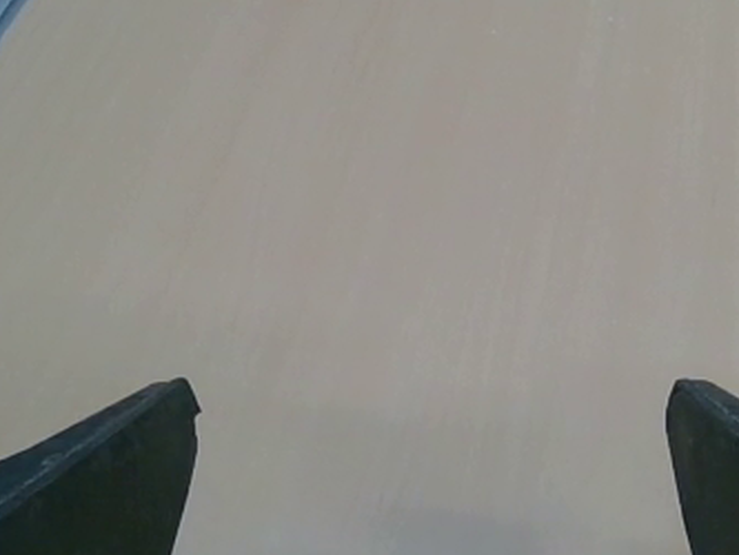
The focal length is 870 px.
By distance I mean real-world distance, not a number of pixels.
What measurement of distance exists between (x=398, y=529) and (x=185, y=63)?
18.3 cm

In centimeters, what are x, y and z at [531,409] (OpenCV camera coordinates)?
(4.2, 3.4, 22.2)

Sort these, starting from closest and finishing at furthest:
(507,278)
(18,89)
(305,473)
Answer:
1. (305,473)
2. (507,278)
3. (18,89)

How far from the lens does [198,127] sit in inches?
11.55

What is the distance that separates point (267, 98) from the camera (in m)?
0.296

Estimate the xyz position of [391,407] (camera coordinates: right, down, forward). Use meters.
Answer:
(0.006, 0.034, 0.228)

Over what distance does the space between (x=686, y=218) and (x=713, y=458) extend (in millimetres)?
138

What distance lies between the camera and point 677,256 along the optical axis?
0.239 meters

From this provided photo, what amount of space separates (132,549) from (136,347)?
5.12 inches

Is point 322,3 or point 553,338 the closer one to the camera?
point 553,338

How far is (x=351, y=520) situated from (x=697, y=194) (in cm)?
13.7

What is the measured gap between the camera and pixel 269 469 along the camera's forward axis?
22.4 cm

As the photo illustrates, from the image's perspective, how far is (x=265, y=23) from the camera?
316mm

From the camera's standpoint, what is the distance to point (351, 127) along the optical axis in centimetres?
28.3

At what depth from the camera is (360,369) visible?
0.773 ft

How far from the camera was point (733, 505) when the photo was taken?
0.112 metres

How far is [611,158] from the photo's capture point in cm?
26.1

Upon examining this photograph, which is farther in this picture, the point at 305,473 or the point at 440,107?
the point at 440,107

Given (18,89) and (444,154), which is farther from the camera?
(18,89)

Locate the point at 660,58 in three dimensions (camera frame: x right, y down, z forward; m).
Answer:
(0.096, -0.072, 0.280)

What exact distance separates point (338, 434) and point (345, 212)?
0.235 ft

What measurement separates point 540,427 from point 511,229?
0.205 feet

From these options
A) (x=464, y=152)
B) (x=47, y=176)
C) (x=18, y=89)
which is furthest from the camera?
(x=18, y=89)
